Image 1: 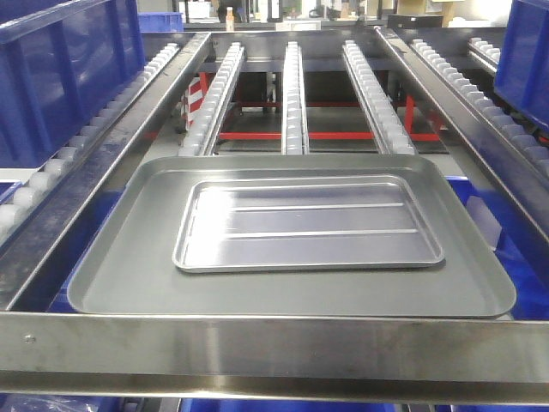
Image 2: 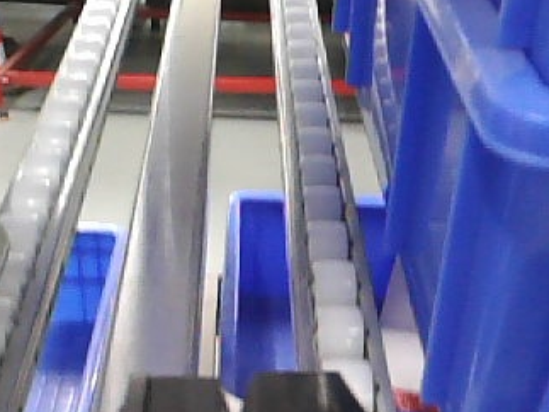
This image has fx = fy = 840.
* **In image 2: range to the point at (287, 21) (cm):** 77.2
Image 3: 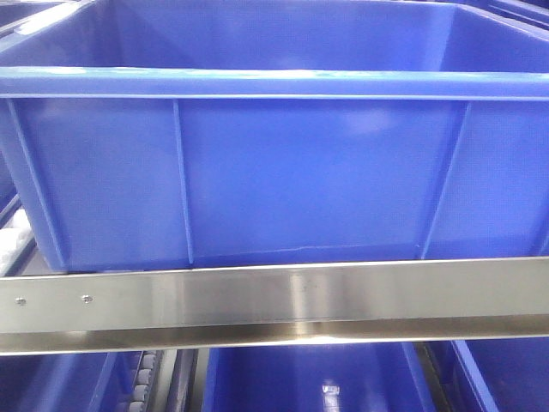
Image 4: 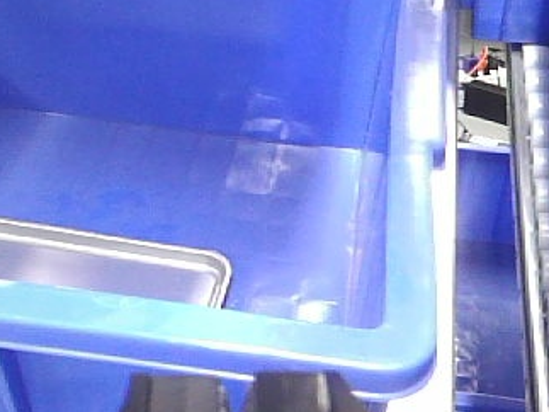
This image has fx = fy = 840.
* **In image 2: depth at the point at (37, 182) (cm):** 50.3
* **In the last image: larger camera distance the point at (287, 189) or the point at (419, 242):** point at (287, 189)
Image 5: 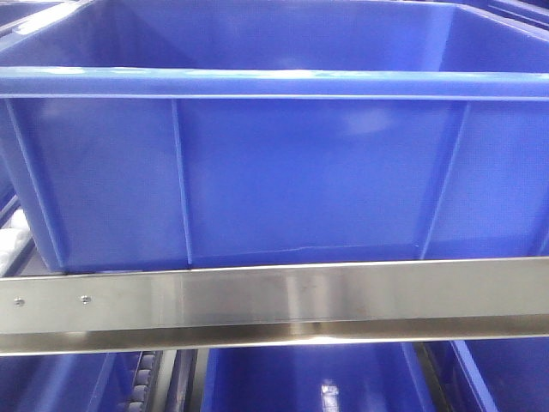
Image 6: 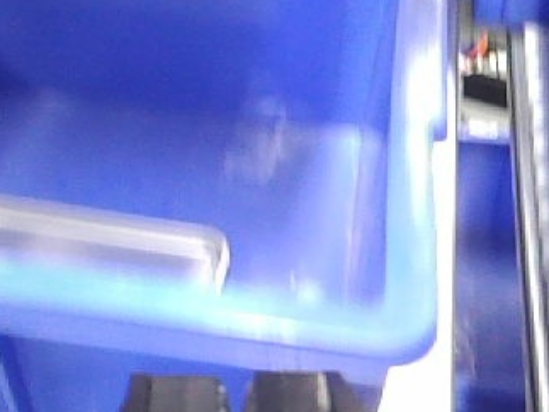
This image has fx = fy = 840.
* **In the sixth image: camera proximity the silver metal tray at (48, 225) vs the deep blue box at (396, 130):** deep blue box
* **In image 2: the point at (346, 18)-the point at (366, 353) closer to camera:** point at (366, 353)
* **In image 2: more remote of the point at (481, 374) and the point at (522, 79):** point at (481, 374)
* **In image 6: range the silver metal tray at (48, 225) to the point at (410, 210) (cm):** 28.3
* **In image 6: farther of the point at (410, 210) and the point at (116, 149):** point at (116, 149)
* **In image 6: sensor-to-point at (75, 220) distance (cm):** 50.9
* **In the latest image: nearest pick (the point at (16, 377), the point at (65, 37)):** point at (16, 377)
